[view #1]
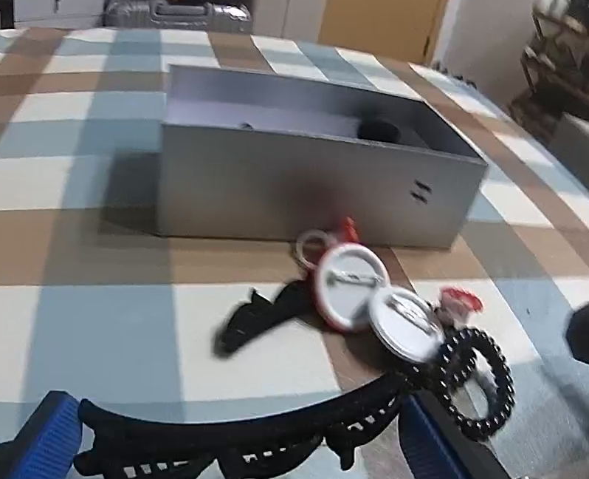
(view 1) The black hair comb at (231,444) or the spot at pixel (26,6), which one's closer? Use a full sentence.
From the camera's viewpoint, the closer of the spot at pixel (26,6) and the black hair comb at (231,444) is the black hair comb at (231,444).

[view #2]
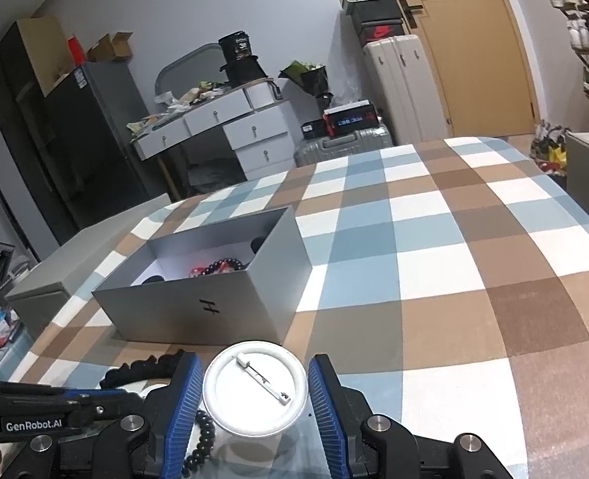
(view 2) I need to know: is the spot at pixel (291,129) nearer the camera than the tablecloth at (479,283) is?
Nope.

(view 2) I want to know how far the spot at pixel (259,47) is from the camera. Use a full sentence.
Judging by eye, the spot at pixel (259,47) is 1825 millimetres from the camera.

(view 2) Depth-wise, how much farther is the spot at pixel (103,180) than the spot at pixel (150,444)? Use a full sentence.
The front-to-back separation from the spot at pixel (150,444) back to the spot at pixel (103,180) is 1858 millimetres.

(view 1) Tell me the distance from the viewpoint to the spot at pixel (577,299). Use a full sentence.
The camera is separated from the spot at pixel (577,299) by 276 millimetres.

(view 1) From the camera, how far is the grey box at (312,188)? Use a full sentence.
Measured from the camera, the grey box at (312,188) is 230 millimetres away.

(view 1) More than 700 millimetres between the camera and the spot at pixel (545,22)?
Yep.

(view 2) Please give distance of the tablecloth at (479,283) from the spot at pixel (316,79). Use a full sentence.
The estimated distance from the spot at pixel (316,79) to the tablecloth at (479,283) is 1787 millimetres.

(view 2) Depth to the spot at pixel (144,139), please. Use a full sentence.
The camera is separated from the spot at pixel (144,139) by 1765 millimetres.

